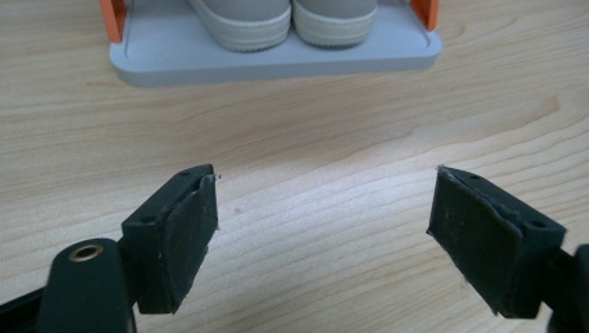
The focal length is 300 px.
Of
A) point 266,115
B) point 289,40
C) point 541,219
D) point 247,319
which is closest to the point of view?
point 541,219

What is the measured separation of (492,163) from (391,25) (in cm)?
13.5

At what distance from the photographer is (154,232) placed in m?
0.06

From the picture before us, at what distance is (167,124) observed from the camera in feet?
0.60

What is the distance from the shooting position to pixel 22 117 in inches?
6.94

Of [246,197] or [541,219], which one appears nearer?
[541,219]

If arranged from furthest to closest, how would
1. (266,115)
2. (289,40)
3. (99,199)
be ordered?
(289,40), (266,115), (99,199)

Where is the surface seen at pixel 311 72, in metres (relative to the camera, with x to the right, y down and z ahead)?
(0.012, -0.067, 0.216)

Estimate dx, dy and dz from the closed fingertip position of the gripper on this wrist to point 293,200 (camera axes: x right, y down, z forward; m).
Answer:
(-0.010, 0.011, 0.052)

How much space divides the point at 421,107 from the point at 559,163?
94 millimetres

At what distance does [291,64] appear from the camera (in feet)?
0.69

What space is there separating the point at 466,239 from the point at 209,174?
0.07 meters

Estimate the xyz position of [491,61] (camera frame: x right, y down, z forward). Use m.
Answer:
(0.164, -0.088, 0.250)

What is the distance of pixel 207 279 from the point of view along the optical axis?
139 millimetres

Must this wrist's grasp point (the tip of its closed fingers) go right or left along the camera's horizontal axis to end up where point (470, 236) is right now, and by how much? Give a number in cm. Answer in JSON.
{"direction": "right", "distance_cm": 3.6}

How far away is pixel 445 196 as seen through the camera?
0.287 ft

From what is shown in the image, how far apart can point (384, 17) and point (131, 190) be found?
0.23 metres

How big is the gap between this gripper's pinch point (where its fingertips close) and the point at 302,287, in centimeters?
5.7

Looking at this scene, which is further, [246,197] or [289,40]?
[289,40]

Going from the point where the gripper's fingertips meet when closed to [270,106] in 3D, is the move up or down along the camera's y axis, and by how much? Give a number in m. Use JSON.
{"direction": "up", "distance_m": 0.048}

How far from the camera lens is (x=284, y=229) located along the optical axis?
0.16 metres

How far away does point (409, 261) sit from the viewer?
0.502 ft

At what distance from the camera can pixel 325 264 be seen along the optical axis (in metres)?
0.15

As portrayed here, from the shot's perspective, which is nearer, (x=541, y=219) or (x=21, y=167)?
(x=541, y=219)

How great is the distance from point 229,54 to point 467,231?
18.7cm

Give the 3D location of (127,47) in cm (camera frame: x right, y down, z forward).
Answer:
(-11.4, -8.1, 20.4)

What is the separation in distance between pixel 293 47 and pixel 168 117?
10.1 cm
